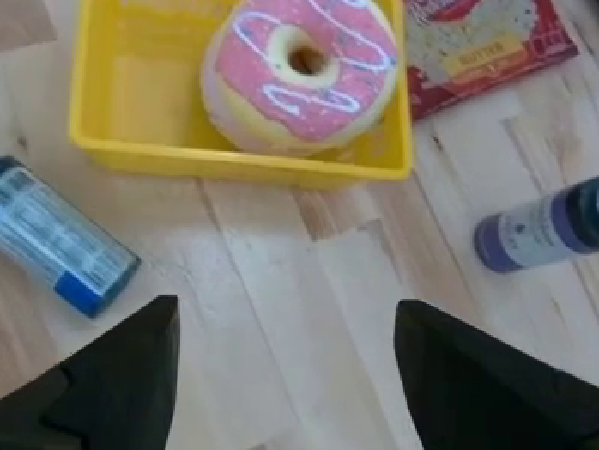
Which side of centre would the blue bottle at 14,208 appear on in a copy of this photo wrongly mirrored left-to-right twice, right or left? left
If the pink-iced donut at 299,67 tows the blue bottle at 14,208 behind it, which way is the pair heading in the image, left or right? right
